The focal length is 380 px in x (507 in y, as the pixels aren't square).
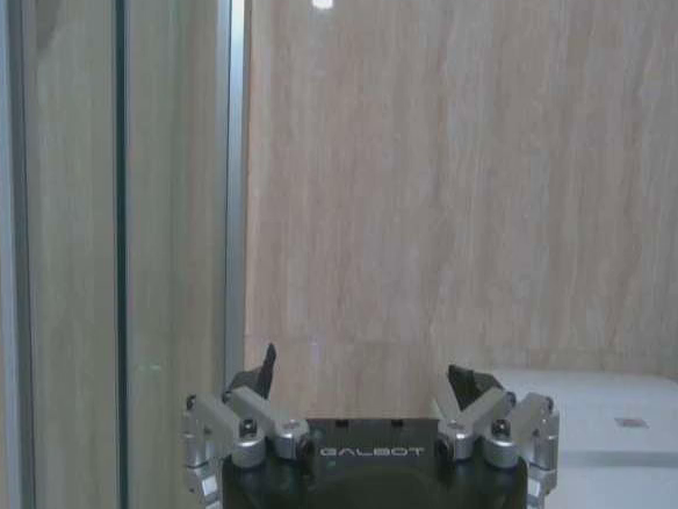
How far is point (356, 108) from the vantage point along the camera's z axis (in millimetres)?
659

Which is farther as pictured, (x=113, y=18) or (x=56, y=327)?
(x=113, y=18)

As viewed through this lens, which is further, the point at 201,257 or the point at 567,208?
the point at 567,208

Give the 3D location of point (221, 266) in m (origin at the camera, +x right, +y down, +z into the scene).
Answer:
(-0.184, 0.014, 0.586)

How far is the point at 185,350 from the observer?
488 millimetres

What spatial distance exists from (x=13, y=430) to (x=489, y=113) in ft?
2.341

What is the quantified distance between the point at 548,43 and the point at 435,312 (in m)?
0.432

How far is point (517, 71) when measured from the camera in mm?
689

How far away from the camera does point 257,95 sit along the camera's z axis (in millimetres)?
636

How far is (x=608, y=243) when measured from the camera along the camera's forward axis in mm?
717

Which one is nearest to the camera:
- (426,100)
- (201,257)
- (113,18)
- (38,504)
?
(38,504)

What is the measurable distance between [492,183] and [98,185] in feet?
2.061

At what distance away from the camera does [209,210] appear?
56.0 cm

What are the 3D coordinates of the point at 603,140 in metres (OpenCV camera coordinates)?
(0.509, -0.165, 0.710)

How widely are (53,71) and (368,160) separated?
48.4cm

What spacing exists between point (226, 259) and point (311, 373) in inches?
8.07

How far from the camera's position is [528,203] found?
2.304ft

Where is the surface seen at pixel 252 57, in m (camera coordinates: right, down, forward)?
(-0.147, -0.248, 0.633)

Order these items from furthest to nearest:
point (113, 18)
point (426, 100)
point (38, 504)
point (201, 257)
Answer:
point (426, 100) → point (201, 257) → point (113, 18) → point (38, 504)

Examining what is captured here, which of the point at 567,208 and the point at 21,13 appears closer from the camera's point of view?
the point at 21,13

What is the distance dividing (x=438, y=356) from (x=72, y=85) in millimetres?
603

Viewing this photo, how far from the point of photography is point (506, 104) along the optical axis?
691mm

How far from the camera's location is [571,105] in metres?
0.702
